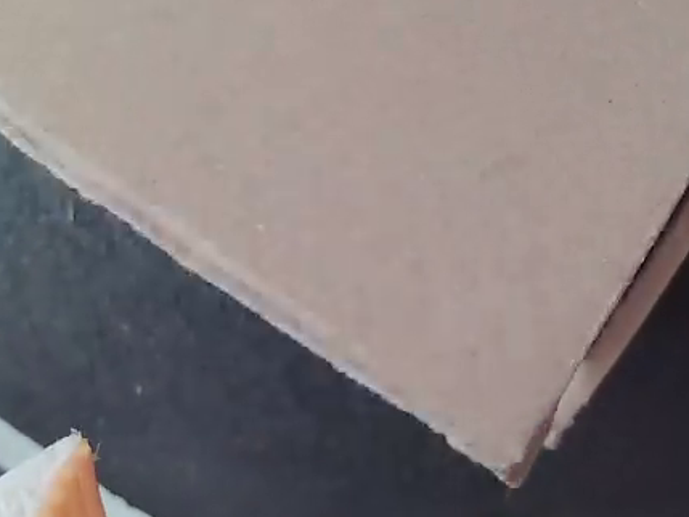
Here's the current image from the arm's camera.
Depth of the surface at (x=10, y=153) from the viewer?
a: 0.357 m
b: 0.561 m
a
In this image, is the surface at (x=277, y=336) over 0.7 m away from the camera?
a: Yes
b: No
b
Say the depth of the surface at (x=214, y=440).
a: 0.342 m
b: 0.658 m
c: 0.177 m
a
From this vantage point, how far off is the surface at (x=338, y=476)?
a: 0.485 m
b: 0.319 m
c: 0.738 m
b
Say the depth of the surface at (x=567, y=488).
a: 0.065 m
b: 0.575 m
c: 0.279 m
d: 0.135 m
c
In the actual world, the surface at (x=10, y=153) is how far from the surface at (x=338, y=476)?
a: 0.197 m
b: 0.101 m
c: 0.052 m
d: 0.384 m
a
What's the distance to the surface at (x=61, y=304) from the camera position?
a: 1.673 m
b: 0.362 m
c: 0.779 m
b
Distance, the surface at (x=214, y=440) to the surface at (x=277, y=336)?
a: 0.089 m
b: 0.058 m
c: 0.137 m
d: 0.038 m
b
